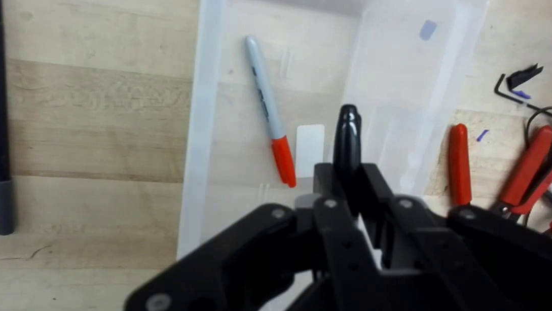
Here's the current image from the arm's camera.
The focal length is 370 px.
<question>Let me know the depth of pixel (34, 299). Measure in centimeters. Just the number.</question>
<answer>34.8</answer>
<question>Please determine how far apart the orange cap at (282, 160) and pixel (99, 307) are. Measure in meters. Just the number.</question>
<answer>0.231</answer>
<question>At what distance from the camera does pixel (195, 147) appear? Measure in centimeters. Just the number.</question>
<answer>20.0</answer>
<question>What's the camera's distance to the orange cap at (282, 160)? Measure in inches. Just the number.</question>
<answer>12.7</answer>
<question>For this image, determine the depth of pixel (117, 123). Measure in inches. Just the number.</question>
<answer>11.9</answer>
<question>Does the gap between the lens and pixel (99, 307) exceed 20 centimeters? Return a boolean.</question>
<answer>true</answer>
